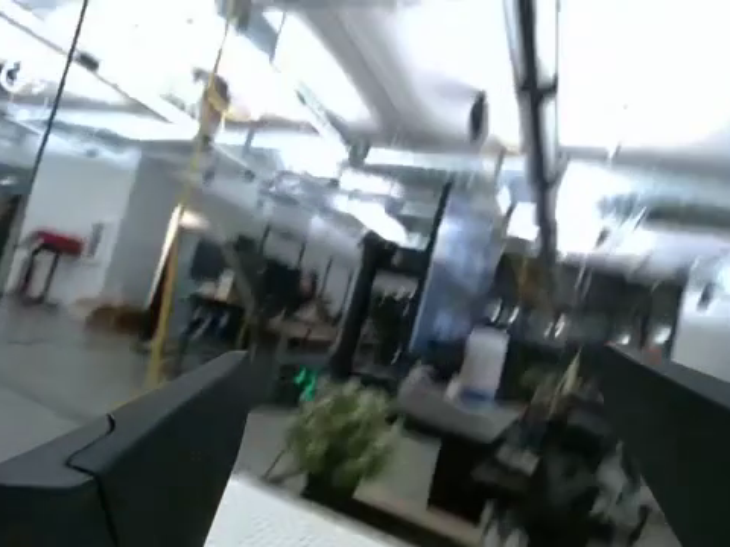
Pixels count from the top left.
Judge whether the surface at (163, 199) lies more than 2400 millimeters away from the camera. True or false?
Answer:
true
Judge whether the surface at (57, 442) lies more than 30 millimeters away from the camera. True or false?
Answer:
true
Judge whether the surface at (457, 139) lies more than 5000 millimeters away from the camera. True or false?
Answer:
false
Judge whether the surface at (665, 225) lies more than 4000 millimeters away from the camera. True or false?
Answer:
false
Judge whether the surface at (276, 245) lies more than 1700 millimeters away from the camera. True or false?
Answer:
true
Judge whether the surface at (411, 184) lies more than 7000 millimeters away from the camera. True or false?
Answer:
false
